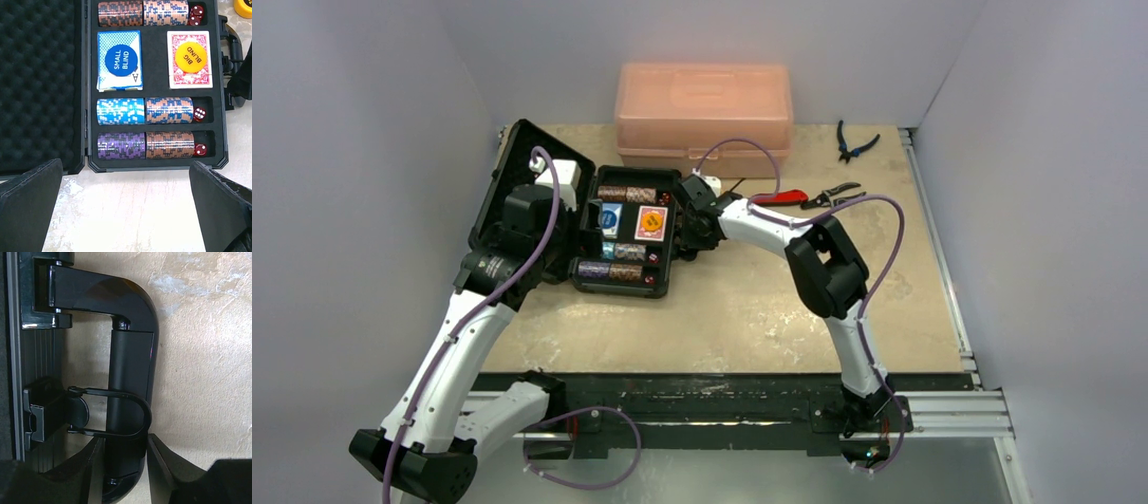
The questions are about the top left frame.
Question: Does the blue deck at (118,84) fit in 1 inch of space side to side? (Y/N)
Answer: N

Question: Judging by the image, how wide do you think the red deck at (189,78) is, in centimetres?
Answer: 6 centimetres

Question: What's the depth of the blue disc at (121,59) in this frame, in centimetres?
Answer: 34 centimetres

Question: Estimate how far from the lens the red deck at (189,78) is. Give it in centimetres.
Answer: 34 centimetres

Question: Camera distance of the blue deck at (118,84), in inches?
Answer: 13 inches

